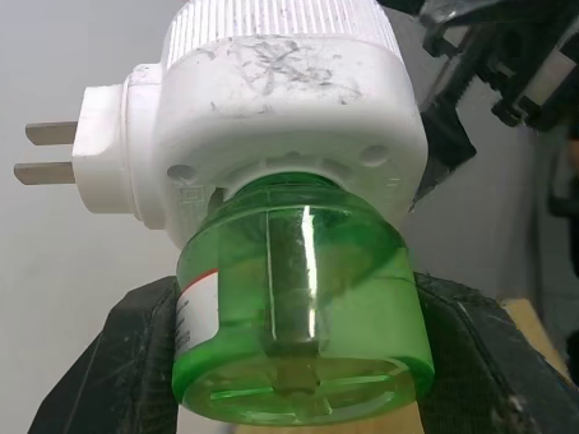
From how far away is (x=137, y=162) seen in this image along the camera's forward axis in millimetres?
91

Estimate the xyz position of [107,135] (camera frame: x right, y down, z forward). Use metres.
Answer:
(-0.035, -0.015, 0.094)

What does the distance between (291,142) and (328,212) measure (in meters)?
0.015

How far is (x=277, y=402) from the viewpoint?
0.079 m

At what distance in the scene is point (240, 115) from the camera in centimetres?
8.1

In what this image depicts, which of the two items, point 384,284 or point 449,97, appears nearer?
point 384,284

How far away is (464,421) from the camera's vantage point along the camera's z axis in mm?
69

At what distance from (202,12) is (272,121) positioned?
1.19 inches

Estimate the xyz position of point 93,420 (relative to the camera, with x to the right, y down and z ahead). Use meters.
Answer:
(-0.024, 0.025, 0.058)

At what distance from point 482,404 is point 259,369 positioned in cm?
2.9

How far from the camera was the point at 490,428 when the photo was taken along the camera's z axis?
2.49 inches

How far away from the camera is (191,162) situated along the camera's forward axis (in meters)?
0.085

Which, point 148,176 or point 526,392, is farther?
point 148,176

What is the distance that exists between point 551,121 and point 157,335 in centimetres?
15.9

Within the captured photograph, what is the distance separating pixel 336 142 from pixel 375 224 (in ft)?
0.052

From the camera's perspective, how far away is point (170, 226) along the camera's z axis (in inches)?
4.02

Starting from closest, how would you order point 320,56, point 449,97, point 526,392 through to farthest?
point 526,392 < point 320,56 < point 449,97

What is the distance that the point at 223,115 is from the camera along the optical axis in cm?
8.1

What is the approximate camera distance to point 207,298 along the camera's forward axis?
72 millimetres

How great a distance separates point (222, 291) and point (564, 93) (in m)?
0.147

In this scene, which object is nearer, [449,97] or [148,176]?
[148,176]

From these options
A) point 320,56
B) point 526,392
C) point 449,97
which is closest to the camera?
point 526,392

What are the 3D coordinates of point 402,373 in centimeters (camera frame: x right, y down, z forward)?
(1.6, 2.2, 7.2)
